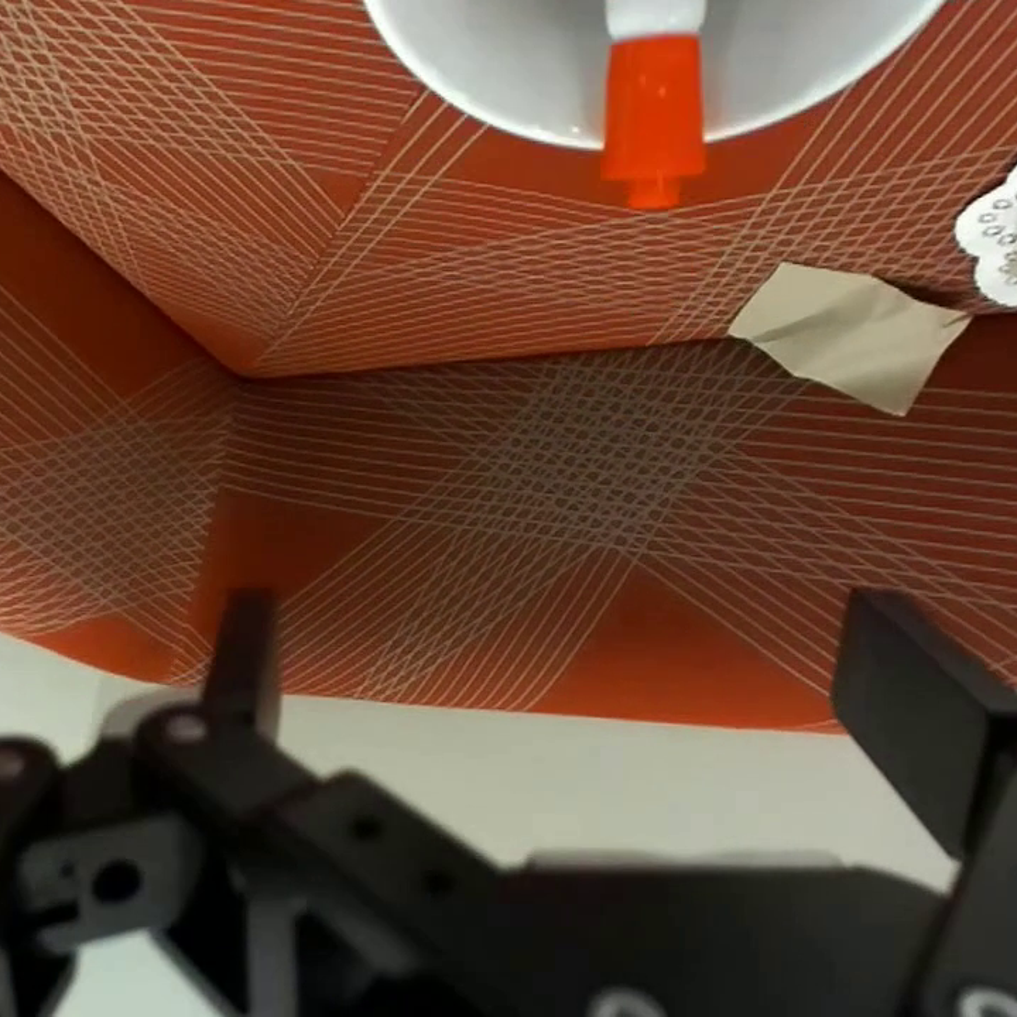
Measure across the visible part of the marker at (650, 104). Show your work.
Physical size: about 1.9 cm
Edges: (605, 104), (702, 104)
Size in the image = 702 - 605 = 97 px
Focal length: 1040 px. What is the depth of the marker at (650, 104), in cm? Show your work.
Distance from the camera = focal length * physical size / size in the image = 1040 * 1.9 / 97 = 20.4 cm
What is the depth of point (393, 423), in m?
1.092
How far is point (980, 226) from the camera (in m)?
0.756
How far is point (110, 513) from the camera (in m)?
1.035
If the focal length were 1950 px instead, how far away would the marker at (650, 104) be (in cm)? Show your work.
Distance from the camera = focal length * physical size / size in the image = 1950 * 1.9 / 97 = 38.2 cm
